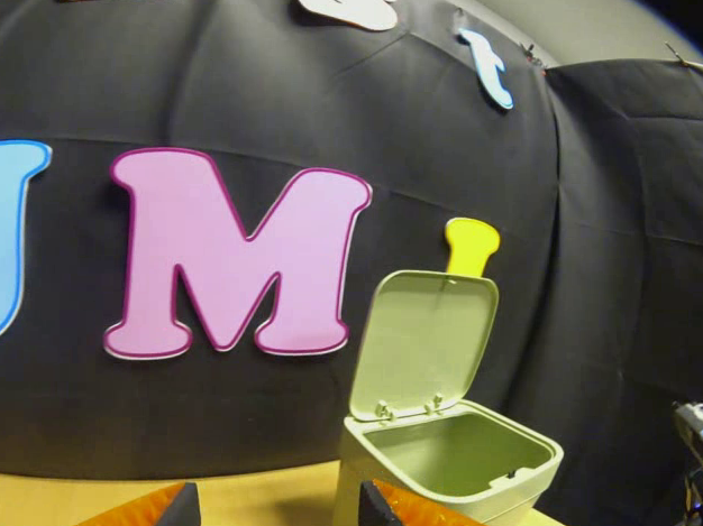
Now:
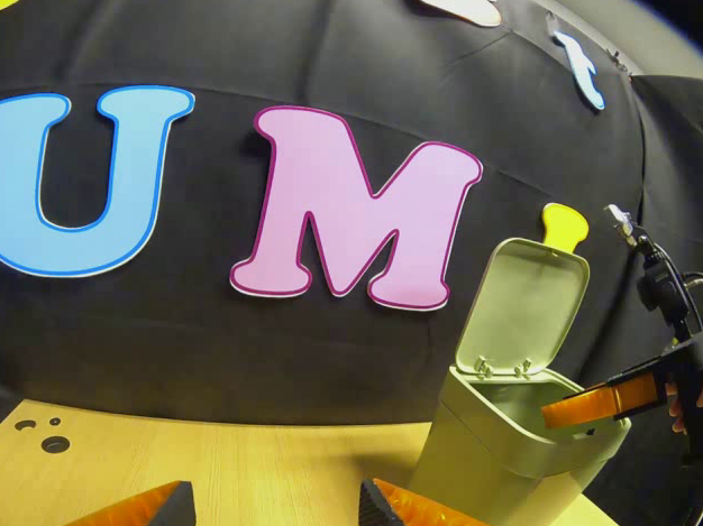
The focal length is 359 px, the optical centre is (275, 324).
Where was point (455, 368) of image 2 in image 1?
[351, 418]
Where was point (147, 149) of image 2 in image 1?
[6, 212]
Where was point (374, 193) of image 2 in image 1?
[248, 235]
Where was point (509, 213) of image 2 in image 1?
[407, 235]
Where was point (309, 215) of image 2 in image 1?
[179, 268]
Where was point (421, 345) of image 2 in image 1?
[327, 388]
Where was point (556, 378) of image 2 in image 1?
[474, 409]
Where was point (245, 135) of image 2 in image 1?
[104, 186]
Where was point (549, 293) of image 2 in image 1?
[452, 323]
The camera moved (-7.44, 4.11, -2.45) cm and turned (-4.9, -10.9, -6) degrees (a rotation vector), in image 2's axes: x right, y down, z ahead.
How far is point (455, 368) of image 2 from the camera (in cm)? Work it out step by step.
Match in image 1: (351, 418)
Lens distortion: too large to triangulate
Depth ~ 41.3 cm
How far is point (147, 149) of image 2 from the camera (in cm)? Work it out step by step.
Match in image 1: (6, 212)
Lens distortion: too large to triangulate
Depth ~ 38.5 cm
